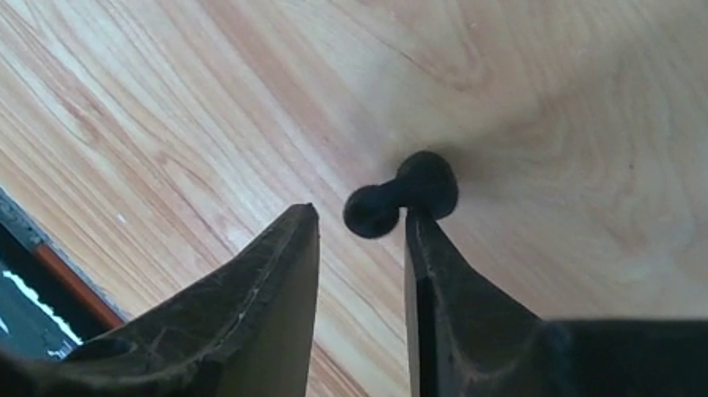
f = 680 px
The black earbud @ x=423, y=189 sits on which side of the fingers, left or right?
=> right
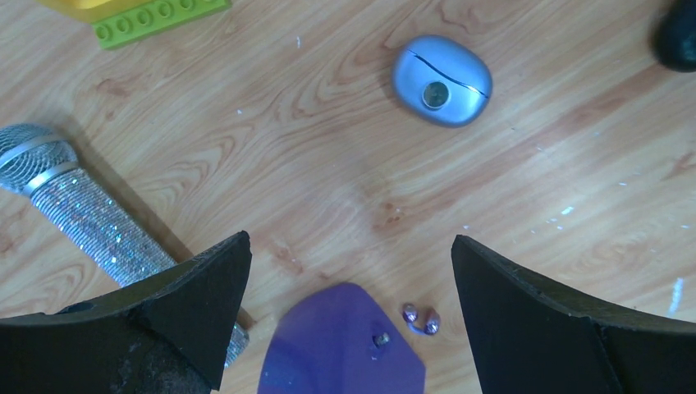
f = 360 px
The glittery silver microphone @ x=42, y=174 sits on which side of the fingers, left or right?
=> left
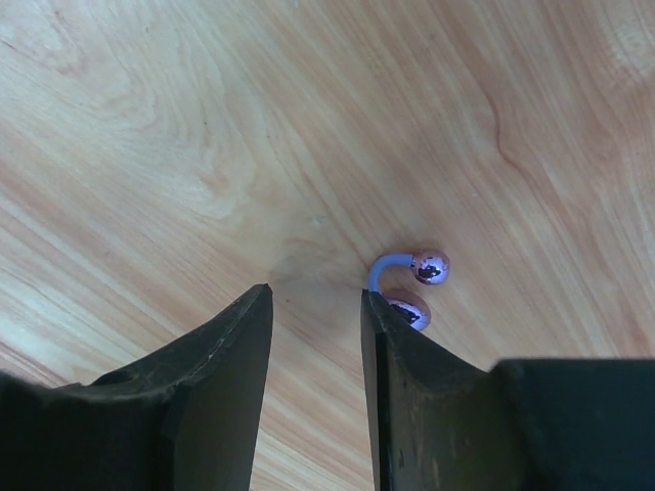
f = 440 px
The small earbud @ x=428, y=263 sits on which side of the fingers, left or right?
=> right
